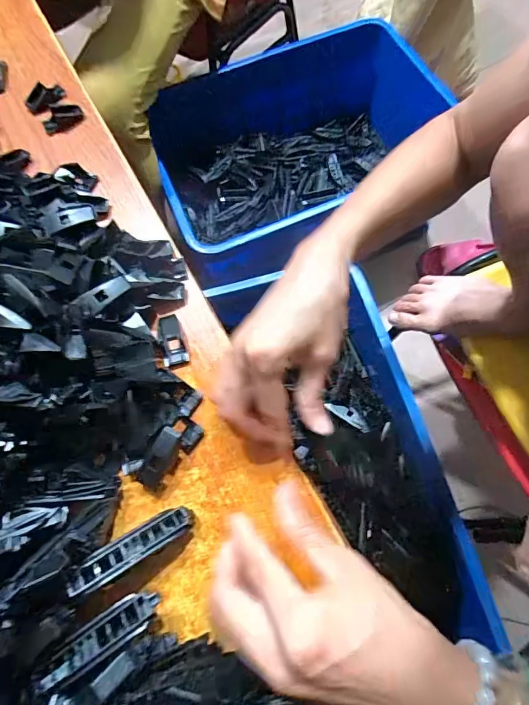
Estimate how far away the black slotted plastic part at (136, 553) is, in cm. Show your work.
Edges: (66, 591), (191, 511)
Actual size ≈ 9.3 cm
Apparent size = √((191 - 66)² + (591 - 511)²) = 148 px
Focal length ≈ 400 px
Depth = focal length · actual size / apparent size = 400 · 9.3 / 148 = 25.1 cm
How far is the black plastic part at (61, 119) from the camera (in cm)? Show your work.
Edges: (43, 125), (83, 111)
Actual size ≈ 4.3 cm
Apparent size = √((83 - 43)² + (125 - 111)²) = 42 px
Depth = focal length · actual size / apparent size = 400 · 4.3 / 42 = 41.0 cm
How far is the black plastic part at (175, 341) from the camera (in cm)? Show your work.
Edges: (165, 316), (179, 367)
Actual size ≈ 4.2 cm
Apparent size = √((179 - 165)² + (367 - 316)²) = 53 px
Depth = focal length · actual size / apparent size = 400 · 4.2 / 53 = 31.7 cm
